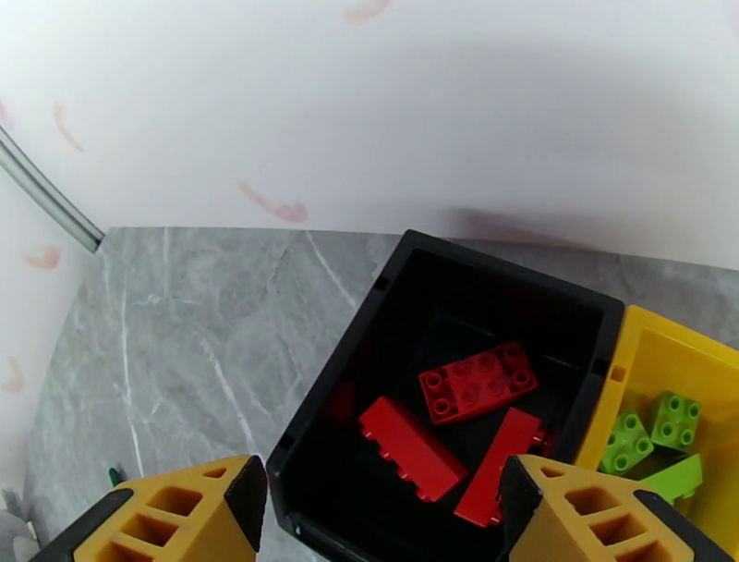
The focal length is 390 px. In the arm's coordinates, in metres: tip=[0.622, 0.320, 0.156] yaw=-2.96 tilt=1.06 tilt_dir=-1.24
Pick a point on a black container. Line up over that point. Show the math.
Black container: pixel (368, 348)
Where the gripper would land: (440, 487)
Error right in the picture: about -0.028 m
Error up in the picture: about 0.069 m
Picture right, in the arm's axes = (cos(yaw), sin(yaw)) = (cos(-2.96), sin(-2.96)) = (-0.984, -0.181)
Picture up, in the arm's axes = (-sin(yaw), cos(yaw)) = (0.181, -0.984)
Move = error right * picture right + error up * picture up = -0.028 * (-0.984, -0.181) + 0.069 * (0.181, -0.984) = (0.040, -0.063) m
Target = tip + move = (0.622, 0.320) + (0.040, -0.063) = (0.662, 0.257) m
Distance to move = sqrt(0.040^2 + (-0.063)^2) = 0.075 m
Lined up before the move (within 0.02 m)? 0.075 >= 0.02, so no
